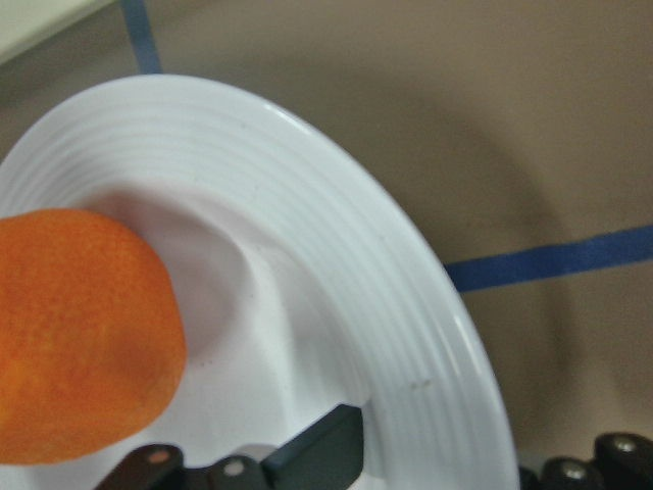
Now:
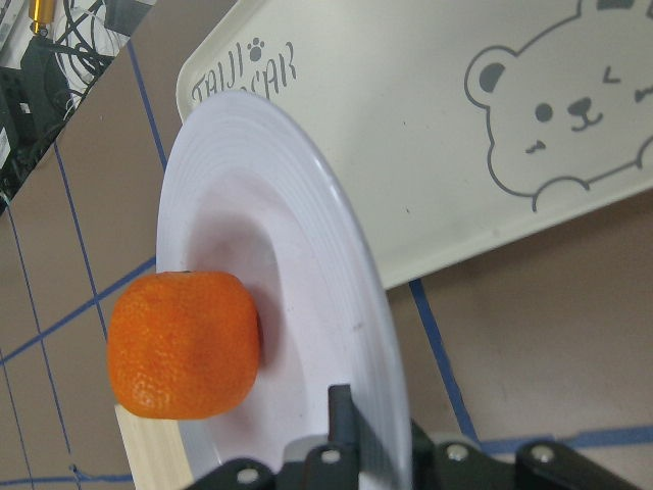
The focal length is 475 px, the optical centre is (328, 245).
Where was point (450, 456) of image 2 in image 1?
on the gripper
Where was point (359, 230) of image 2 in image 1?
moved
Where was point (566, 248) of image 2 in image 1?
out of view
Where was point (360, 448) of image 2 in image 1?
on the gripper
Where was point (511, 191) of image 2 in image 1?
out of view
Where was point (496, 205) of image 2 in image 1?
out of view
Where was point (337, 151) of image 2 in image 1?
out of view
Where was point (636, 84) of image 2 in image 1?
out of view
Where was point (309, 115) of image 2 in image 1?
out of view
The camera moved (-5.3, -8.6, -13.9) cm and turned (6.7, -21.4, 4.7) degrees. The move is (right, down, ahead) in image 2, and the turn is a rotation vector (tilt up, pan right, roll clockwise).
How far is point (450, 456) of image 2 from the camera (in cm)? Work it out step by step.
In image 1: it moves with the camera, so can't triangulate
Estimated depth ≈ 11.2 cm
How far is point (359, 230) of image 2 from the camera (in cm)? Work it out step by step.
In image 1: it moved, so can't triangulate
Estimated depth ≈ 11.8 cm
